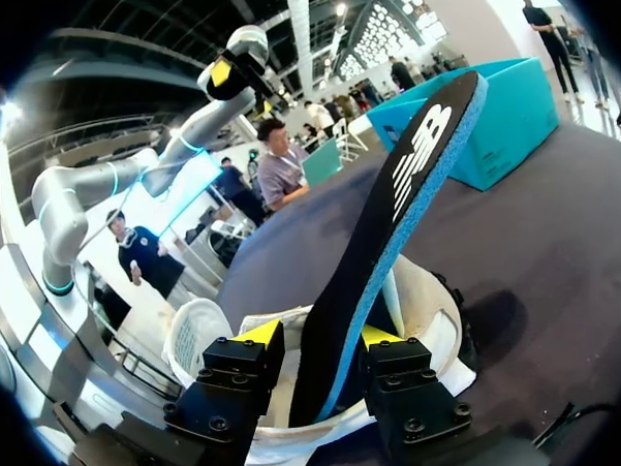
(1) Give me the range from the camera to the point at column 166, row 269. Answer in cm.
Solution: 164.5 centimetres.
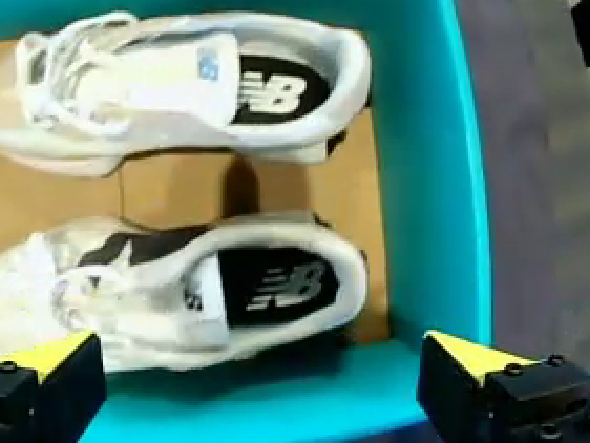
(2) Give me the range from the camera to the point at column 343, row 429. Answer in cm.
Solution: 22.8 centimetres.
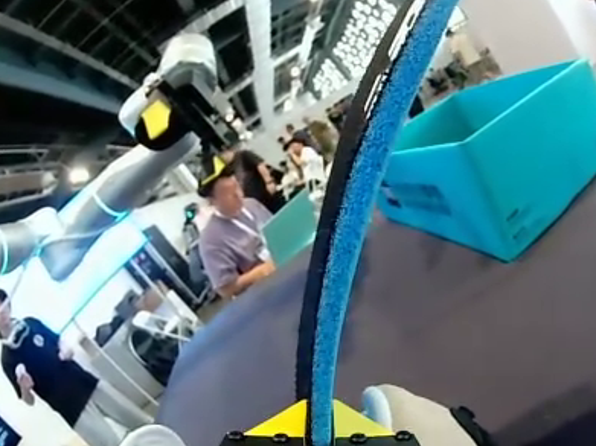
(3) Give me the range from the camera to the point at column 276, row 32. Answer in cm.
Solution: 698.9 centimetres.
